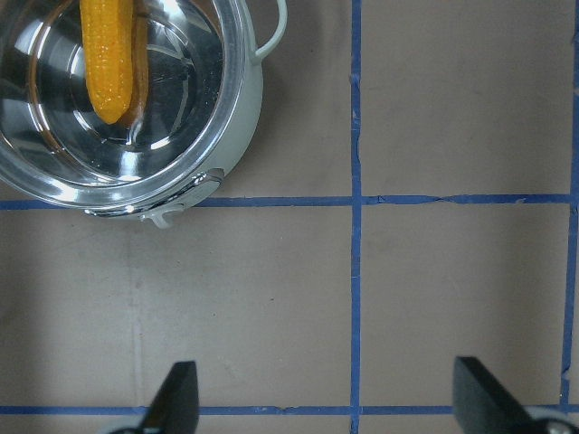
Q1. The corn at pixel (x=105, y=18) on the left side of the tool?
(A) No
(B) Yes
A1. B

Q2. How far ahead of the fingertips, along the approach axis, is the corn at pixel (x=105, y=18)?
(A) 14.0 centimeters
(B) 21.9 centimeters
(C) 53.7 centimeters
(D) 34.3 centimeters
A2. B

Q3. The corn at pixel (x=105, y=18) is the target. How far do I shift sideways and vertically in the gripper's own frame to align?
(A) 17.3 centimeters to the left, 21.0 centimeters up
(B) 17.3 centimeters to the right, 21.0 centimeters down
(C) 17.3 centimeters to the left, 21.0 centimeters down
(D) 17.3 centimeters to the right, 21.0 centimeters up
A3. A

